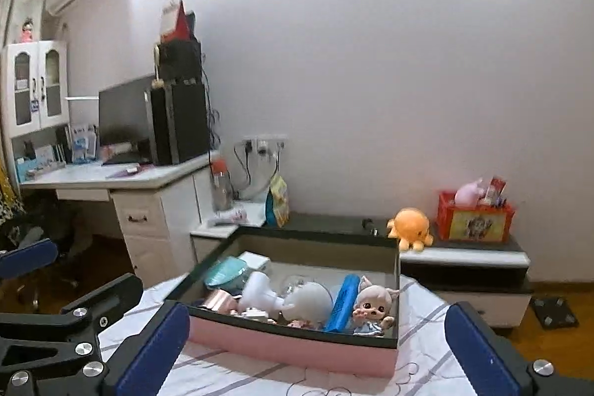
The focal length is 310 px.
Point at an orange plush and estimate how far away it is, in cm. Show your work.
Position in the image: (410, 227)
Opposite edges: (403, 208), (413, 251)
Size in pixels = √((413 − 403)² + (251 − 208)²) = 44 px
Real size ≈ 17.4 cm
Depth = focal length × real size ÷ size in pixels = 310 × 17.4 ÷ 44 = 122.6 cm
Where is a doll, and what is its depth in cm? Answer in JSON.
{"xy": [372, 306], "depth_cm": 31.4}
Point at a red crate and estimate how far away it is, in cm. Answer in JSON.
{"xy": [474, 220], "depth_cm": 116.0}
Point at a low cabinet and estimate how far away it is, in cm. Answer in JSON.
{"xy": [464, 262], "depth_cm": 106.1}
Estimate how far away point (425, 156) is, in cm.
131.8
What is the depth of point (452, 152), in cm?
128.1
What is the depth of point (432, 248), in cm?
116.4
